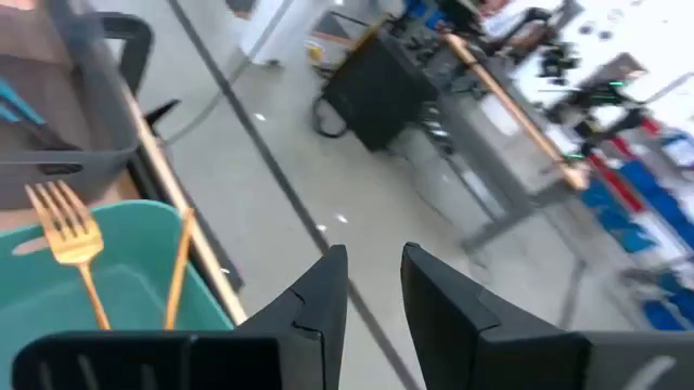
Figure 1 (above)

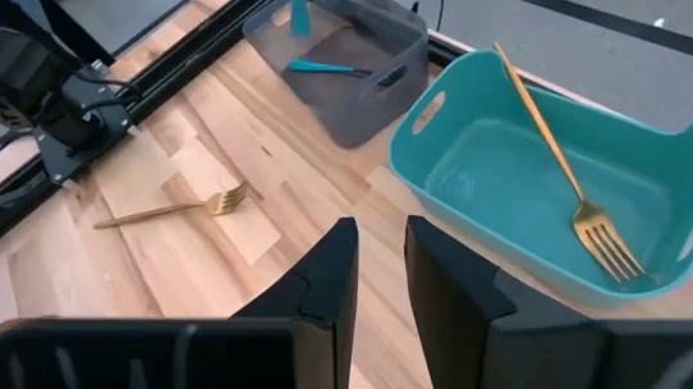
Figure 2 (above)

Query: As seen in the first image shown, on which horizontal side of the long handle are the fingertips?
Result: right
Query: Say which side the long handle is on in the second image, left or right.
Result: right
